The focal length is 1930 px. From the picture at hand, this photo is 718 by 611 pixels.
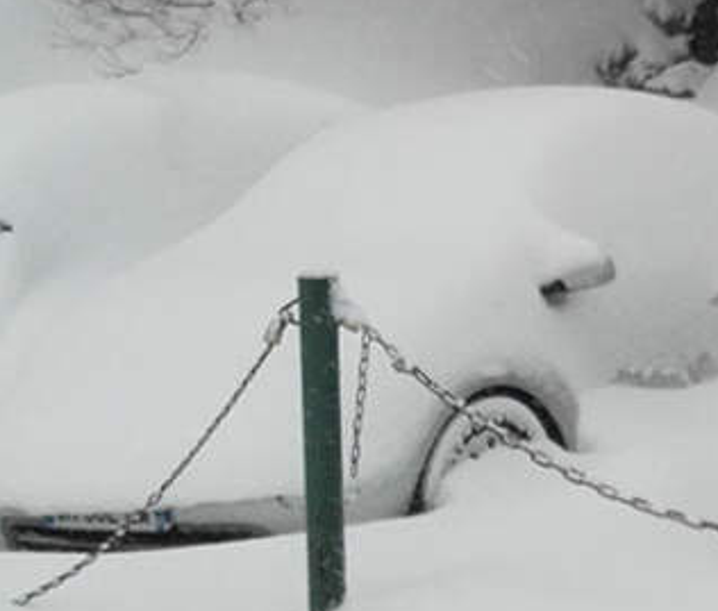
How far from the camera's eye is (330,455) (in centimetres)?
475

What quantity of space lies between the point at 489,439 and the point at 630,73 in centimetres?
966

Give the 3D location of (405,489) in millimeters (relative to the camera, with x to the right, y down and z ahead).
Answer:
(139, 549, 5756)

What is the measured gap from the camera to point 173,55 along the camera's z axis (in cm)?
1543

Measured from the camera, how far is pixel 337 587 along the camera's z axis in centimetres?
479

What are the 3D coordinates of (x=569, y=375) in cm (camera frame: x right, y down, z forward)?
(68, 23, 625)

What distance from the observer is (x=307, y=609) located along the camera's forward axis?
4.88 metres

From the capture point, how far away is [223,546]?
18.0 ft

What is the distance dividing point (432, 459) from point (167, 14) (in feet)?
35.2

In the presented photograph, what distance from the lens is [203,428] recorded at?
5851 millimetres

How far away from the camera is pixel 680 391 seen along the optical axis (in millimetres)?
6603

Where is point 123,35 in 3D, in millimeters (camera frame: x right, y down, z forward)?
(-1956, -2249, 16039)

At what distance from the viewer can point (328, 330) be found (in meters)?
4.75

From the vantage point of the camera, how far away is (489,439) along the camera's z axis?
19.5 feet
